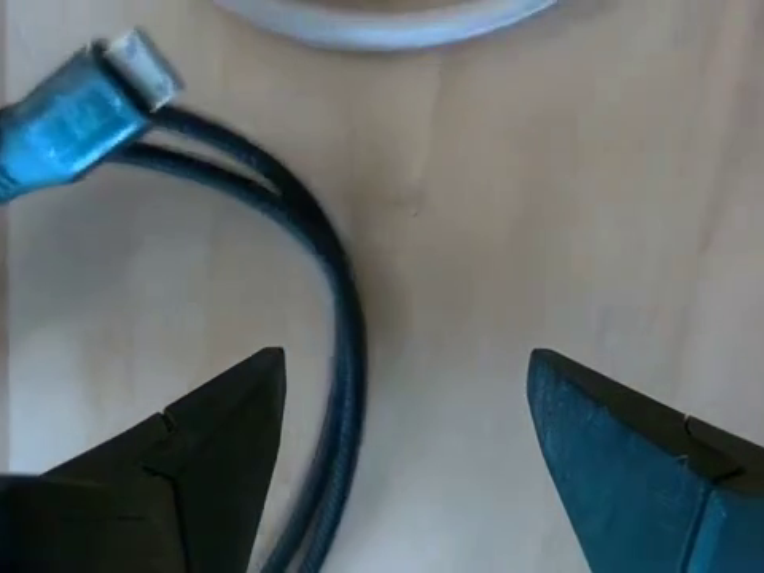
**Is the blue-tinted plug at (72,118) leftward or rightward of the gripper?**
Going by the photo, left.

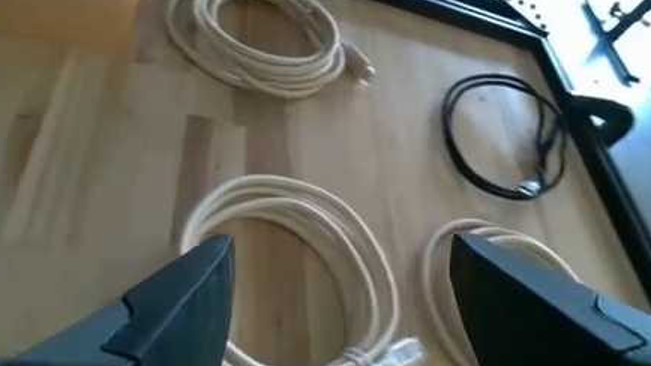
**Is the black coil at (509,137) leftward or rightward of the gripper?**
Going by the photo, right.

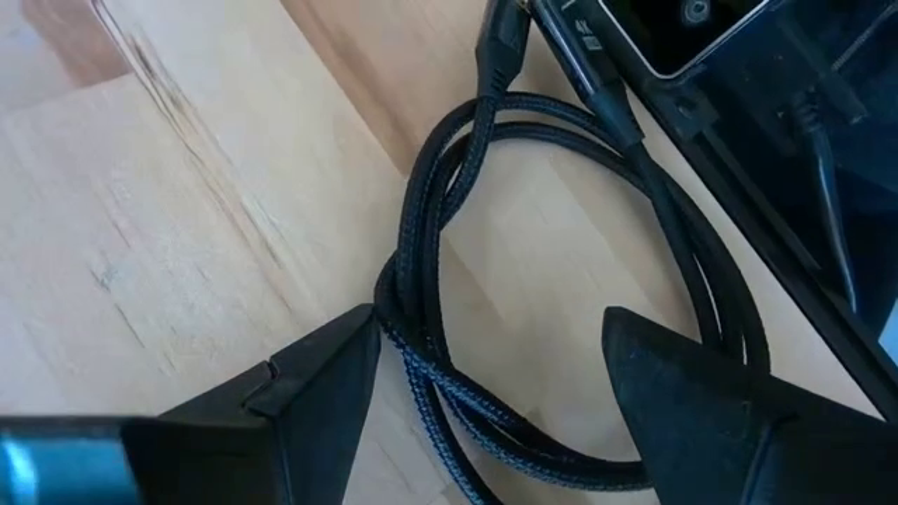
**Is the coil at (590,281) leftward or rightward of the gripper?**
Going by the photo, right.

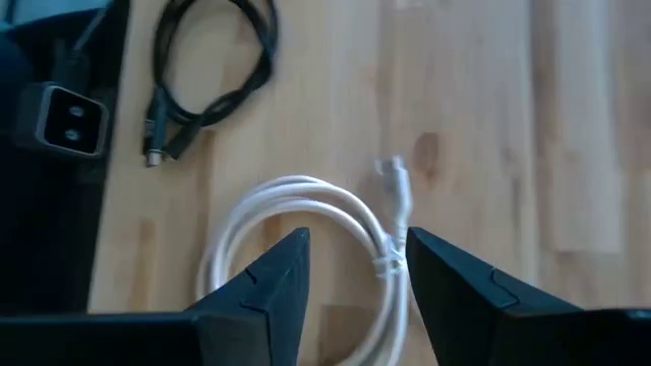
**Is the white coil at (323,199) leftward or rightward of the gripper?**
Going by the photo, left.

